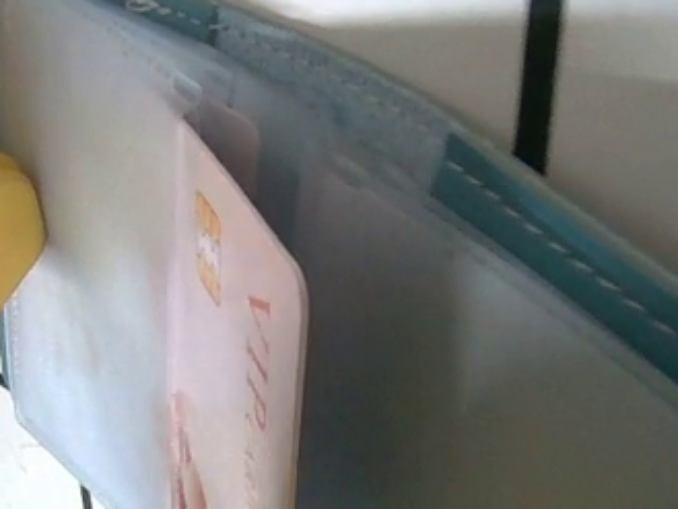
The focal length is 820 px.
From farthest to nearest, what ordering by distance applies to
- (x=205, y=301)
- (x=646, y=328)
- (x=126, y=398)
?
(x=126, y=398) → (x=205, y=301) → (x=646, y=328)

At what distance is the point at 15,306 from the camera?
162 millimetres

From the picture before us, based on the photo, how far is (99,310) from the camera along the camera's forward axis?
0.443 feet

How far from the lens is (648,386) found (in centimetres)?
7.9

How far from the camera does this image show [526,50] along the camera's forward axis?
0.275 ft

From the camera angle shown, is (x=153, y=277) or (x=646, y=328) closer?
(x=646, y=328)

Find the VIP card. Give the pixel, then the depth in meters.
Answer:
[235, 390], 0.097 meters

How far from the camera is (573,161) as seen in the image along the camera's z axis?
0.084 m

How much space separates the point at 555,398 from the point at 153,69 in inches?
2.64

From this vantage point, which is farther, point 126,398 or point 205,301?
point 126,398

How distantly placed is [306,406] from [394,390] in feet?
0.052

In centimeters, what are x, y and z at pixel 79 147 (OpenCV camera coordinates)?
(-4.1, -1.7, 12.6)

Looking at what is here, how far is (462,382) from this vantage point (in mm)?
93

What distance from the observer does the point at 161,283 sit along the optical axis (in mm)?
119

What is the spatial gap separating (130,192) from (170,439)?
4.0 cm

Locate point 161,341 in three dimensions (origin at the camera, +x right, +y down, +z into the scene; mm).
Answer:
(-27, 13, 123)

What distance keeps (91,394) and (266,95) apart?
75mm

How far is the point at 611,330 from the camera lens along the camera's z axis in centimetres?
8.0
